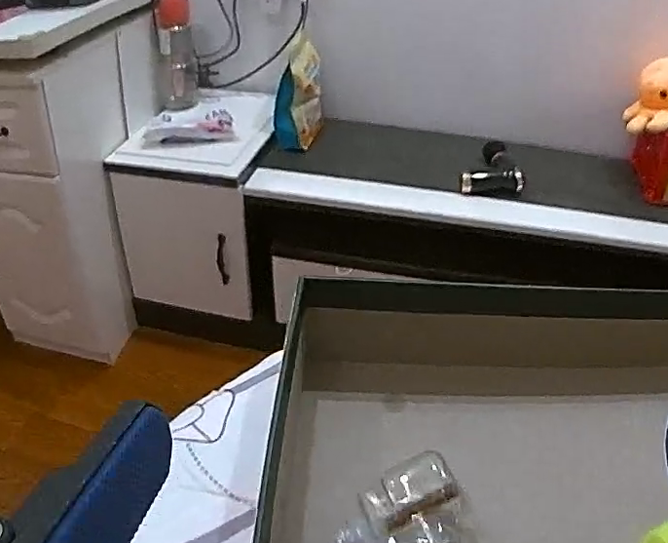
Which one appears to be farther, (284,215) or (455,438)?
(284,215)

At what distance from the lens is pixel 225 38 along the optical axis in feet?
4.270

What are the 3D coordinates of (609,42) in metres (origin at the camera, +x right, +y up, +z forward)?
(0.583, 0.491, 1.125)

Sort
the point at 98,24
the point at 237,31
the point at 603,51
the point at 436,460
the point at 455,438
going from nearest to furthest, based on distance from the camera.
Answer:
1. the point at 436,460
2. the point at 455,438
3. the point at 98,24
4. the point at 603,51
5. the point at 237,31

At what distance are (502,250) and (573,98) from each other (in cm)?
43.6

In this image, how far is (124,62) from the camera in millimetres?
1117

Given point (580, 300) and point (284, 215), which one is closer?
point (580, 300)

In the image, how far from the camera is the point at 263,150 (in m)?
1.197

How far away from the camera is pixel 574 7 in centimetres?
110.3

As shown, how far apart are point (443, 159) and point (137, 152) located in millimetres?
622

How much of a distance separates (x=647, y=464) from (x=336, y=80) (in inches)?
47.15

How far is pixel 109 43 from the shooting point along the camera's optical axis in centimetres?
104.9

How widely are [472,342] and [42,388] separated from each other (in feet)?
3.830

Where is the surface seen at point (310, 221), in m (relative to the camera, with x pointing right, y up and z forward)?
(-0.045, 0.093, 1.126)

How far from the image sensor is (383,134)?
4.256 feet

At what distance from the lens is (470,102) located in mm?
1278

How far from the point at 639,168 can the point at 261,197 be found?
2.644ft

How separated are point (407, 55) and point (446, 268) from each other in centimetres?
49.3

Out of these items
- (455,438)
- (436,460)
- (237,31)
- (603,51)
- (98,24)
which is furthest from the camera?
(237,31)

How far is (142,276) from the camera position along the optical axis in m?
1.284

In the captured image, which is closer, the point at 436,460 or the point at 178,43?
the point at 436,460

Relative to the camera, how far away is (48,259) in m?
1.112

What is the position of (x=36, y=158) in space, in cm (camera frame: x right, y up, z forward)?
(-53.7, 19.0, 96.7)
